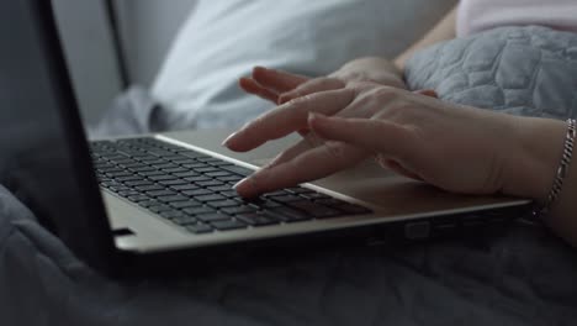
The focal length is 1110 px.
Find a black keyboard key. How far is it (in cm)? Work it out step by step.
Pixel: (315, 209)
Edges: (290, 203), (340, 215)
Span in the image = √((340 − 290)² + (215 − 203)²) = 51 px
True span ≈ 2.9 cm
Depth = focal length × true span / span in the image = 1110 × 2.9 / 51 = 63.1 cm
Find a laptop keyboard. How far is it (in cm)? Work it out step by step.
Pixel: (201, 189)
Edges: (93, 159), (369, 211)
Span in the image = √((369 − 93)² + (211 − 159)²) = 281 px
True span ≈ 17.4 cm
Depth = focal length × true span / span in the image = 1110 × 17.4 / 281 = 68.7 cm
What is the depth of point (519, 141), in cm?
68.1
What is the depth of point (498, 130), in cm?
68.0
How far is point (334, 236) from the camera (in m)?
0.600
